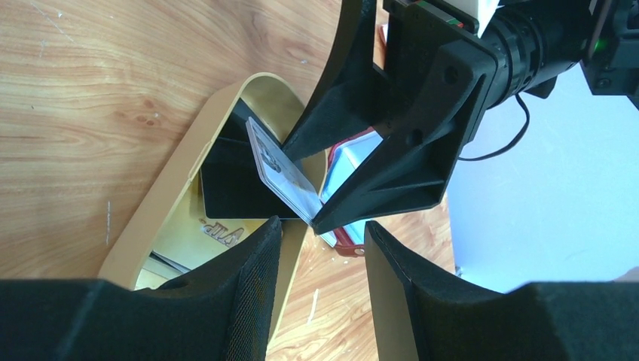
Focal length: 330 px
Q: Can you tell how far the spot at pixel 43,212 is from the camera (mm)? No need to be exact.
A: Its depth is about 148 millimetres.
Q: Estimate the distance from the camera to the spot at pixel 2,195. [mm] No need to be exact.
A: 137 millimetres or so.
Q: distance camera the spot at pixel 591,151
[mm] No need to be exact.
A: Its depth is about 644 millimetres.
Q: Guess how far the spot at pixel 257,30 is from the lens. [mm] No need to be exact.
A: The depth is 278 millimetres.
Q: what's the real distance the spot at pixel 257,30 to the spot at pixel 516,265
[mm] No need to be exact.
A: About 745 millimetres.
